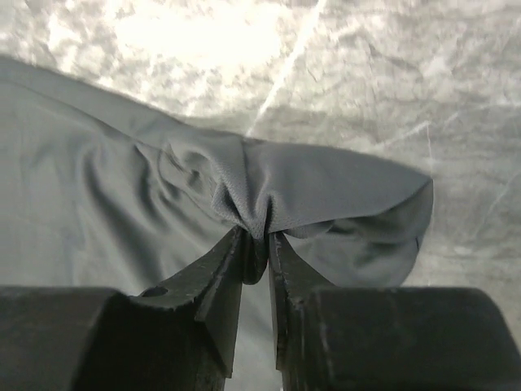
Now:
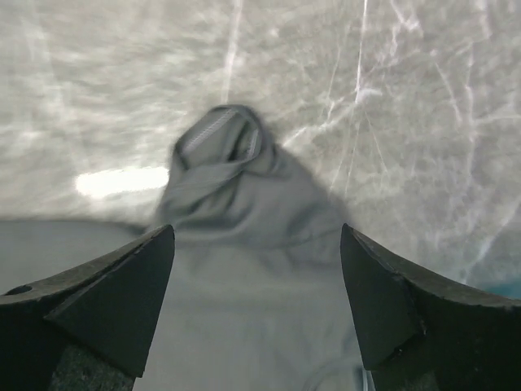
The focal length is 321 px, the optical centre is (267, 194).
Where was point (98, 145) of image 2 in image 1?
out of view
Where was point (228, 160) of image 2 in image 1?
out of view
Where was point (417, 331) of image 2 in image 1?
on the gripper
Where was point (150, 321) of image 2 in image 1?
on the gripper
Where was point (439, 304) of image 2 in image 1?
on the gripper
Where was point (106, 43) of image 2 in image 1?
out of view
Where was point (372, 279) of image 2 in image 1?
on the gripper
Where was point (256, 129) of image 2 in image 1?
out of view
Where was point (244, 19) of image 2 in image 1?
out of view
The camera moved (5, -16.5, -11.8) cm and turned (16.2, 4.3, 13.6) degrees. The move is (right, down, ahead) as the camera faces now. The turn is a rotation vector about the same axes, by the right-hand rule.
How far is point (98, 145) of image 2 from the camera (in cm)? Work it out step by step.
Same point in image 1: out of view, so can't triangulate
Estimated depth ~ 30.8 cm
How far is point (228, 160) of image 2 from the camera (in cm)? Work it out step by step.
Same point in image 1: out of view, so can't triangulate
Estimated depth ~ 29.8 cm
